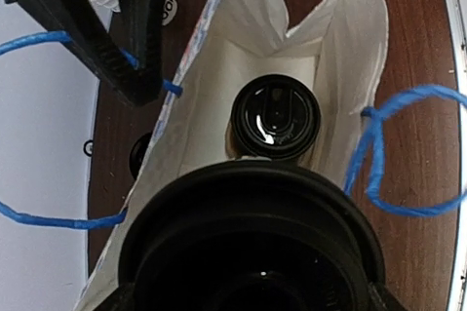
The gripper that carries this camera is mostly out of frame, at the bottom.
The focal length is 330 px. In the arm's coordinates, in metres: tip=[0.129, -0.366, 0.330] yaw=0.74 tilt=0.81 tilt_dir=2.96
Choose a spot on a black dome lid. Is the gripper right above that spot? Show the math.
Black dome lid: pixel (253, 252)
Spot straight below the gripper: (251, 304)
Error right in the image: about 0.009 m
Error up in the image: about 0.019 m
Image right, in the arm's axes = (cos(yaw), sin(yaw)) = (cos(0.74), sin(0.74)) = (0.738, 0.674)
Image up, in the arm's axes = (-sin(yaw), cos(yaw)) = (-0.674, 0.738)
Move = error right * image right + error up * image up = 0.009 * (0.738, 0.674) + 0.019 * (-0.674, 0.738) = (-0.006, 0.020) m
New position = tip + move = (0.129, -0.366) + (-0.006, 0.020) = (0.123, -0.346) m
Length of the move = sqrt((-0.006)^2 + 0.020^2) = 0.021 m
Lined up (within 0.02 m)? 0.021 >= 0.02, so no
